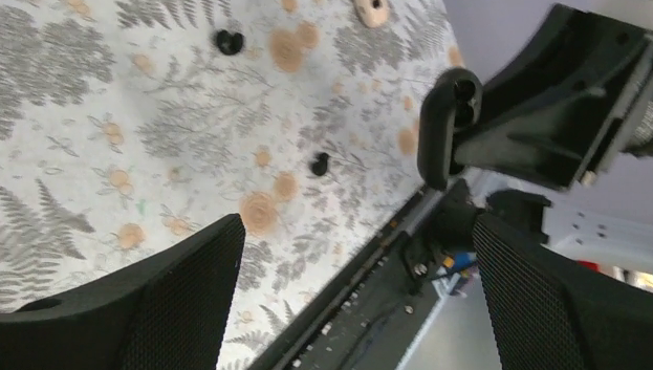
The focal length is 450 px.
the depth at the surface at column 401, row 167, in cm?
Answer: 59.6 cm.
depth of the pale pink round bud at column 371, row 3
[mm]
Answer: 546 mm.
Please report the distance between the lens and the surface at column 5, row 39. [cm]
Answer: 30.4 cm.
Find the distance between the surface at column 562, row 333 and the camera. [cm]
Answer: 8.3 cm.
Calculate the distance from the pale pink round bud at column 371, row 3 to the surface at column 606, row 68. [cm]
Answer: 36.8 cm.
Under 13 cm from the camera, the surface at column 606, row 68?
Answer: No.
